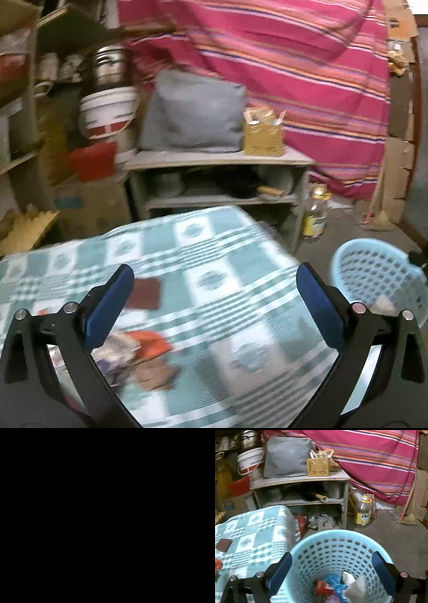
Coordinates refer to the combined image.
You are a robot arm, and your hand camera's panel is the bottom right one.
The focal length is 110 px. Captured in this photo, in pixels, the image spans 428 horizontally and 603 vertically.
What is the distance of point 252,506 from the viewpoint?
0.75 m

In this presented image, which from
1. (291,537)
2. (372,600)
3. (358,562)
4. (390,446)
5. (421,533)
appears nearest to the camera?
(372,600)

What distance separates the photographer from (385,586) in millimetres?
64

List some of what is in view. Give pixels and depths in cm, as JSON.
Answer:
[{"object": "white packet", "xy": [355, 589], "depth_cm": 25.1}, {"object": "woven box", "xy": [317, 467], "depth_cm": 67.5}, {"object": "striped red cloth", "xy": [366, 441], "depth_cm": 78.7}, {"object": "red wrapper", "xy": [322, 587], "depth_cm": 32.0}, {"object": "white bucket", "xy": [249, 461], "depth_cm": 74.0}, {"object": "light blue perforated basket", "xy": [313, 557], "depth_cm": 30.6}]

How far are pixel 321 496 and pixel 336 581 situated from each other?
0.49 metres

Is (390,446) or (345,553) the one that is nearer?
(345,553)

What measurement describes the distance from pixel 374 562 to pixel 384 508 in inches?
57.27

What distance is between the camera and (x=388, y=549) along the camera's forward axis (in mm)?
799

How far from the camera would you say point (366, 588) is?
0.838ft

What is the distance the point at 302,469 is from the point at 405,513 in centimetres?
129.9

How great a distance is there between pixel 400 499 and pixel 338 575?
1.30 meters

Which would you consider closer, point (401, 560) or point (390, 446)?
point (401, 560)

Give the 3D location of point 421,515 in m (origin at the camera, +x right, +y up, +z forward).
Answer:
(1.340, 0.034, 0.995)

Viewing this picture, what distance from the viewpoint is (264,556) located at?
0.26 meters

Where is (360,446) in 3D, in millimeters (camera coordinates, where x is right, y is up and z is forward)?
(344, 673, 815)

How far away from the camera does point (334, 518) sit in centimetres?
103.8

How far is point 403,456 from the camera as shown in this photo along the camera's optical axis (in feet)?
2.62

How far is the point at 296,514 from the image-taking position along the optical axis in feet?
3.41
